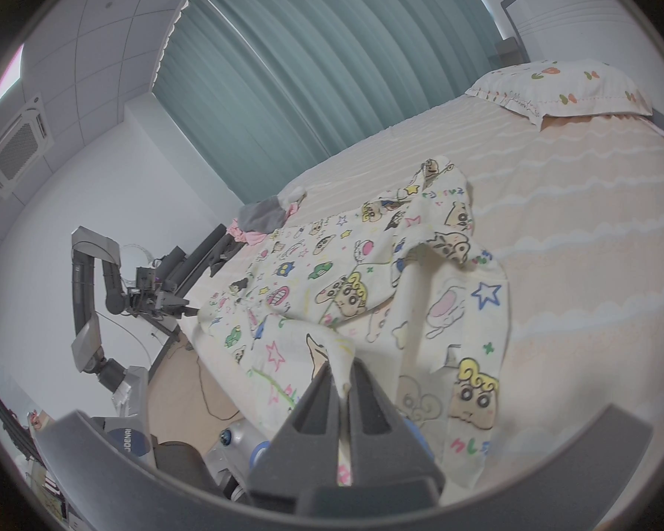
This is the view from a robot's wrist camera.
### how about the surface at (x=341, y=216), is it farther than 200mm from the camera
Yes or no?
Yes

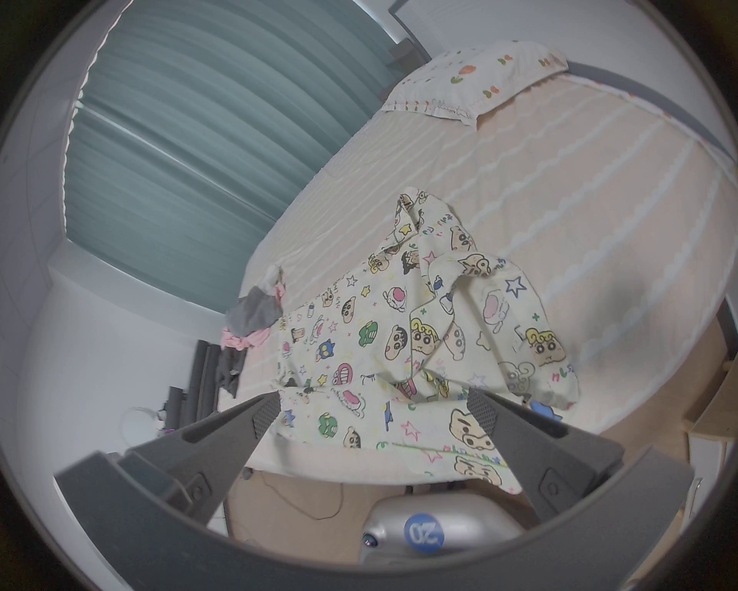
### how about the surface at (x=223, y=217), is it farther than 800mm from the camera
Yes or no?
Yes

